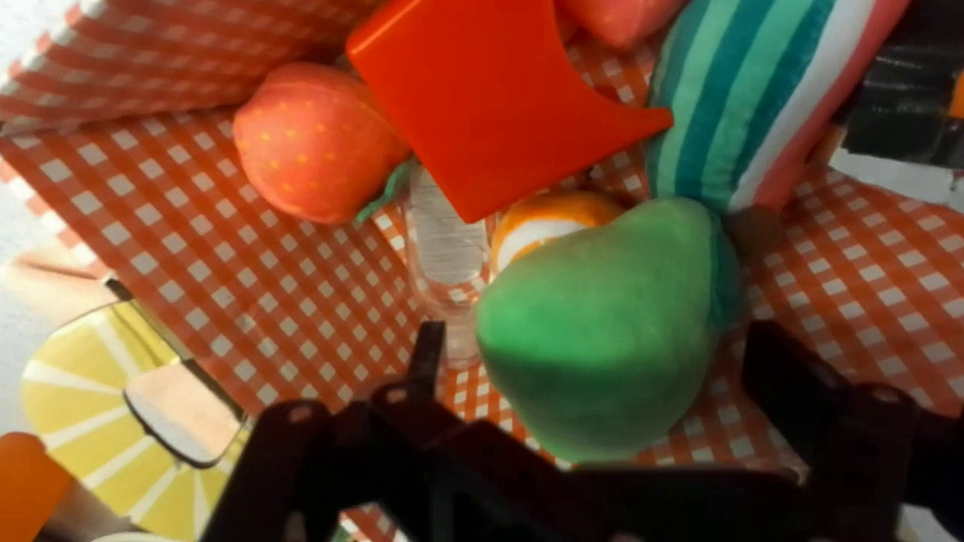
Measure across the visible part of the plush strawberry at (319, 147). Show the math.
Actual size ≈ 4.7 cm
Edges: (259, 87), (371, 199)
Size in pixels = √((371 − 259)² + (199 − 87)²) = 158 px
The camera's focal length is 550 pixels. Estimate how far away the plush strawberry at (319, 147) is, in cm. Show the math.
Depth = focal length × actual size / size in pixels = 550 × 4.7 / 158 = 16.4 cm
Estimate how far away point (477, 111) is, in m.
0.148
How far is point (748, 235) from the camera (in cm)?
16.7
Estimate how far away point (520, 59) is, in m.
0.142
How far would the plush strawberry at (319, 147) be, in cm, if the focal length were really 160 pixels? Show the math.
Depth = focal length × actual size / size in pixels = 160 × 4.7 / 158 = 4.8 cm
